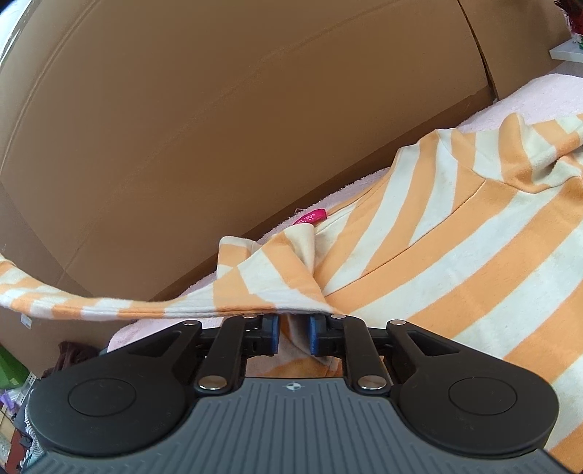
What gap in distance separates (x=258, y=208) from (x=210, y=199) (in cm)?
5.0

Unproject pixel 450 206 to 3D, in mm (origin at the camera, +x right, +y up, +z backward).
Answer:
(101, 23, -155)

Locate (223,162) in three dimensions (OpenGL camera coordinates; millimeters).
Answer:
(-67, 74, -237)

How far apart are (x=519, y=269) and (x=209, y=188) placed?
254 millimetres

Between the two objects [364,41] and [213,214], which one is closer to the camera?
[364,41]

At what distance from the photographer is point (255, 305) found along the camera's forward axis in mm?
111

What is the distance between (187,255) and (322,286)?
0.181 m

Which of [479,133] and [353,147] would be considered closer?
[479,133]

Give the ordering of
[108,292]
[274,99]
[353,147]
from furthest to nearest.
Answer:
[108,292] > [353,147] > [274,99]

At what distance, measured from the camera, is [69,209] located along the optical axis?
232 millimetres

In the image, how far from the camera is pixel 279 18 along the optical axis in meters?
0.165

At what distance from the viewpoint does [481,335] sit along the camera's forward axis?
0.090 meters

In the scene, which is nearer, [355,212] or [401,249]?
[401,249]

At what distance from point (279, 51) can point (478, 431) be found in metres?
0.252

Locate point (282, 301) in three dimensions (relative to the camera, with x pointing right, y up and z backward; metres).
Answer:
(-0.006, -0.026, -0.115)

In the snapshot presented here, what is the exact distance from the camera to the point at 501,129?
0.515 ft

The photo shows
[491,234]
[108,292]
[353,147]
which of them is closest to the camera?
[491,234]

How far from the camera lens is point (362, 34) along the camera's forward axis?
177 mm

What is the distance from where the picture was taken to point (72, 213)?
9.26 inches

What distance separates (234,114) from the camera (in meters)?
0.211

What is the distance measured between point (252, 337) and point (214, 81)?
205mm

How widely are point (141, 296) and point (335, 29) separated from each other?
38.2 cm

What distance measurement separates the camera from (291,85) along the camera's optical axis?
202 mm
